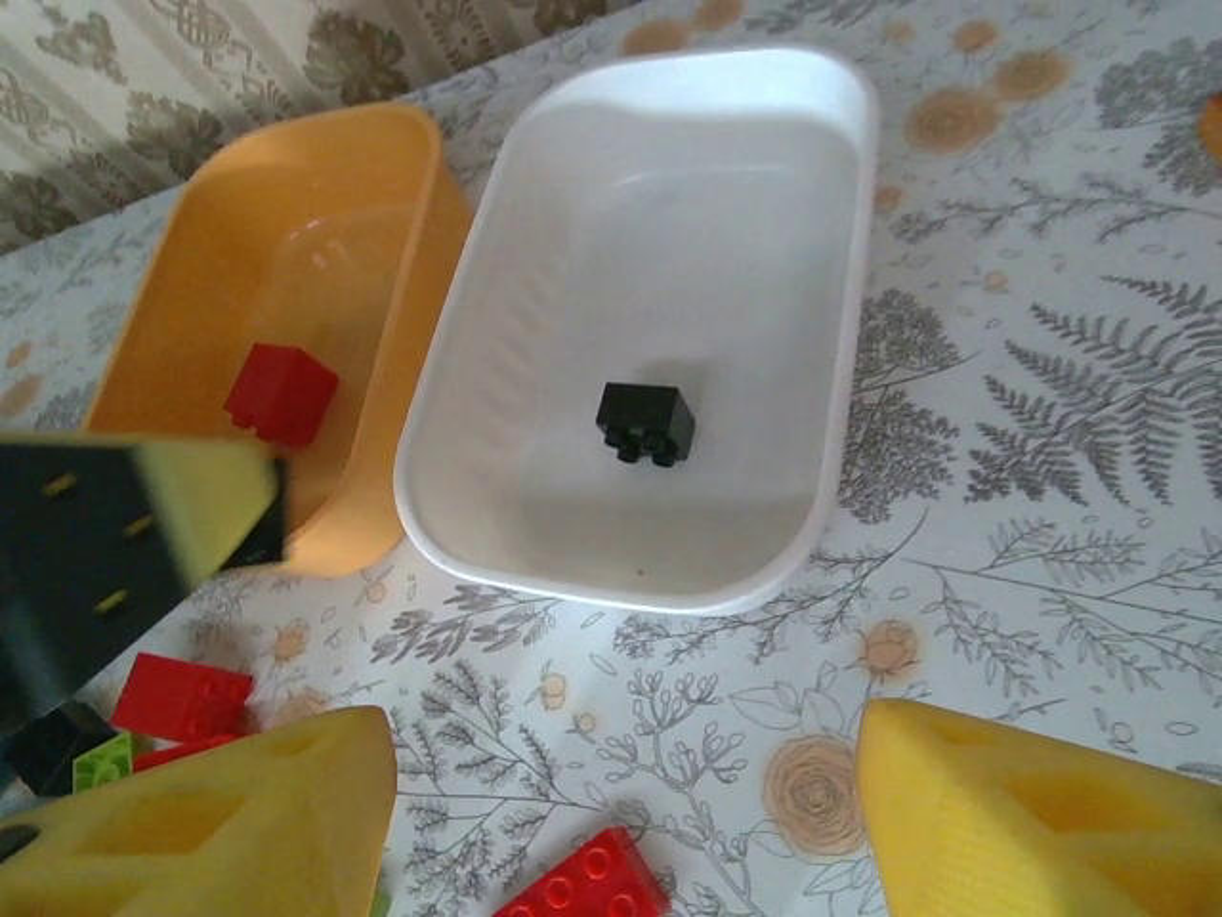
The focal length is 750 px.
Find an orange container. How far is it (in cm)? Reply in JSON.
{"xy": [316, 237], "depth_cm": 44.4}
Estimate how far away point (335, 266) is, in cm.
43.3
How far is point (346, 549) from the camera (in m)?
0.314
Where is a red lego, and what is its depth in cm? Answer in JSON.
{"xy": [281, 392], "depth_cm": 36.4}
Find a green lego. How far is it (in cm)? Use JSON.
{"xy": [107, 763], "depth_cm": 33.0}
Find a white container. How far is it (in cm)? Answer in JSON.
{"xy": [669, 237], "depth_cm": 36.8}
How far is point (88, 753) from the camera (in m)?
0.335
